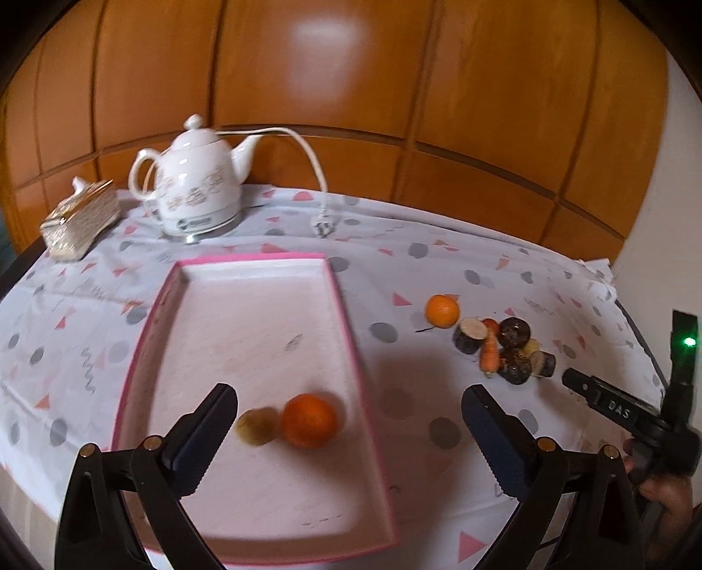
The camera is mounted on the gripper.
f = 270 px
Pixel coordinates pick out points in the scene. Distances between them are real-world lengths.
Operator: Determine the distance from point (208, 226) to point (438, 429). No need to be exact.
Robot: roughly 0.41 m
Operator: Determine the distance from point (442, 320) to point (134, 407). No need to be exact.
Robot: roughly 0.31 m
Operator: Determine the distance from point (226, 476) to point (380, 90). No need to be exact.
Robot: roughly 0.55 m
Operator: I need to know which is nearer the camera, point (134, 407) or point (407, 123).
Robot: point (134, 407)
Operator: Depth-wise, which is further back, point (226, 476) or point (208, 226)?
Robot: point (208, 226)
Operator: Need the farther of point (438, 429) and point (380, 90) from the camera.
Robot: point (380, 90)
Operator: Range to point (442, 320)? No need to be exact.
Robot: roughly 0.29 m
